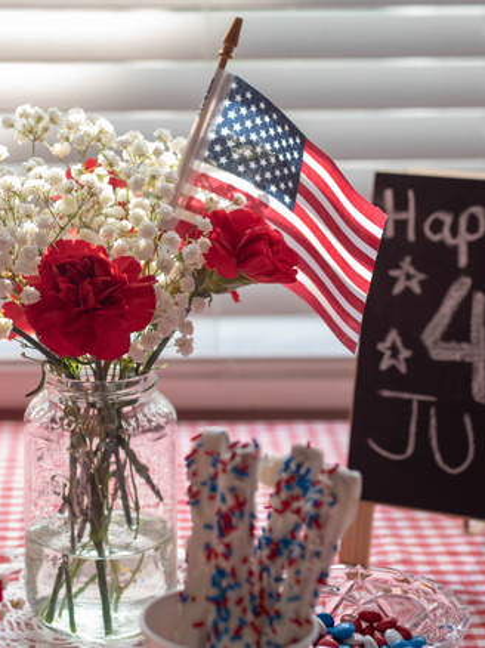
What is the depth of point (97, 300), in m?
0.925
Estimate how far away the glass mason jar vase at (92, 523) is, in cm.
108.6
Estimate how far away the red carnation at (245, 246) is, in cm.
97.4
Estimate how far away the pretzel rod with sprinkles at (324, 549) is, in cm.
83.2
